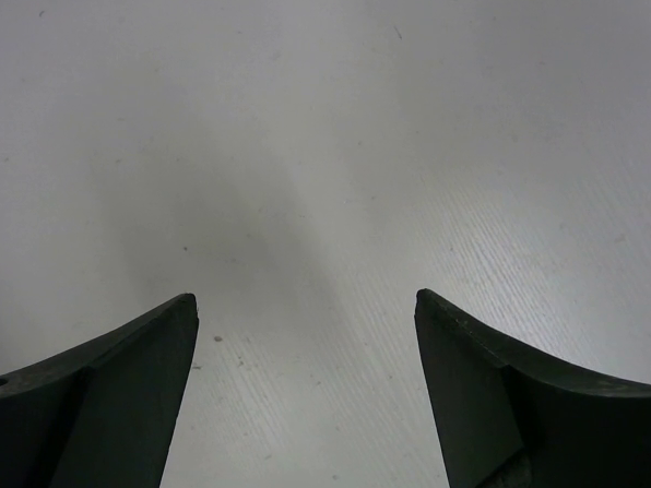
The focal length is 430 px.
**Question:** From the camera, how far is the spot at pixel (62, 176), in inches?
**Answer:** approximately 12.9in

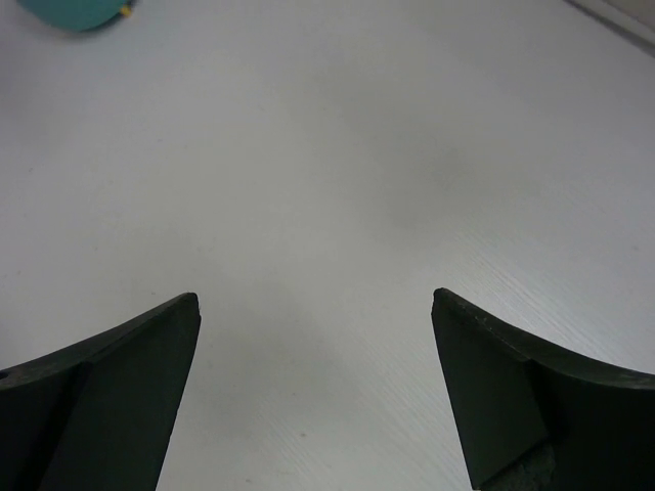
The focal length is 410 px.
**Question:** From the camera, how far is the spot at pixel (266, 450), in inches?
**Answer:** approximately 13.9in

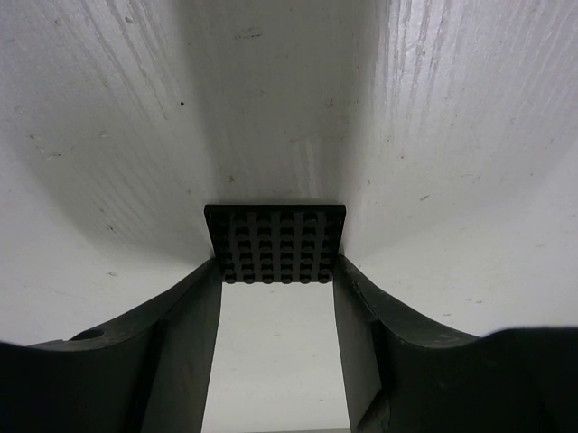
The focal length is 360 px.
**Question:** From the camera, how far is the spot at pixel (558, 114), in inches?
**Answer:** approximately 3.8in

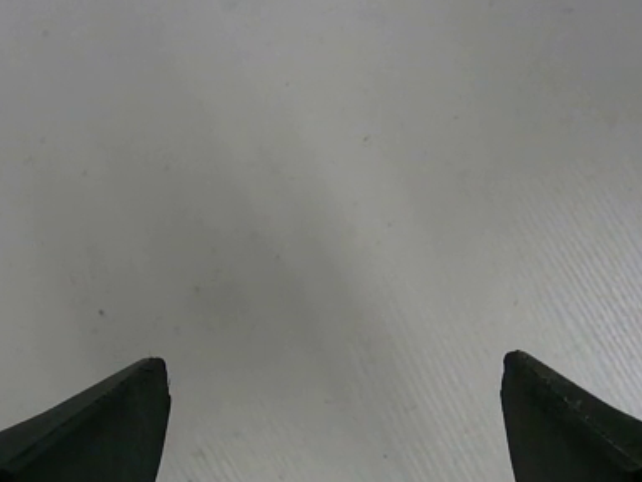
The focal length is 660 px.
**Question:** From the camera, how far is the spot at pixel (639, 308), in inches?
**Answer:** approximately 10.7in

